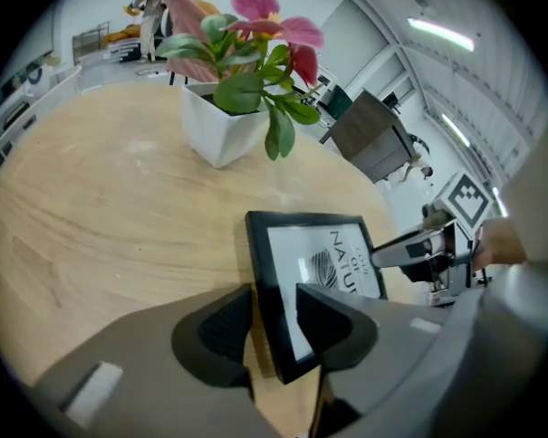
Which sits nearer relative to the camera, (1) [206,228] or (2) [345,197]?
(1) [206,228]

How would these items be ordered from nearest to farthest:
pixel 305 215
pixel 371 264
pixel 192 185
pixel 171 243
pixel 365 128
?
1. pixel 171 243
2. pixel 192 185
3. pixel 305 215
4. pixel 371 264
5. pixel 365 128

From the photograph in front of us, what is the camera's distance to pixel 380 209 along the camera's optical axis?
1.088 ft

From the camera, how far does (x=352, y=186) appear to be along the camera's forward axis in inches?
11.34

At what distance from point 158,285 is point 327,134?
1.624 metres

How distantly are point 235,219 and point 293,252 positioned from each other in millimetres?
66

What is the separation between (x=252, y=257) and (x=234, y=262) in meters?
0.017

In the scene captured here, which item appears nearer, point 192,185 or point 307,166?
point 192,185

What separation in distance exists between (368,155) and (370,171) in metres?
0.339

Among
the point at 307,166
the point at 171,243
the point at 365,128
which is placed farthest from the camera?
the point at 365,128

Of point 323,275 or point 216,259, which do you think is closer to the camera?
point 216,259

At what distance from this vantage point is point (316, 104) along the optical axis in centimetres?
268.3

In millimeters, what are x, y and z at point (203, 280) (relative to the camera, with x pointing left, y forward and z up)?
(56, 95, -49)

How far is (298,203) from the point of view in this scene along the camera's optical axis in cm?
17.8

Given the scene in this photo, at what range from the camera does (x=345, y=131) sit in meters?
1.047

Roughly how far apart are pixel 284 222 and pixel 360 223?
15.0cm

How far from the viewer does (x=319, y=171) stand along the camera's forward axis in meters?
0.240

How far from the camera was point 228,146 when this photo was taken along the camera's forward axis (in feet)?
0.392

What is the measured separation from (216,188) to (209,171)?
0.078 ft

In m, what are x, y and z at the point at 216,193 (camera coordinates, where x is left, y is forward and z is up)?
(0.057, 0.131, 0.026)

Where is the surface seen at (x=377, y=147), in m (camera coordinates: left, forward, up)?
(-0.870, 0.912, 0.615)

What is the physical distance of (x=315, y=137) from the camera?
5.010 feet

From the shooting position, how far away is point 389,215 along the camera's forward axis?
0.363 m
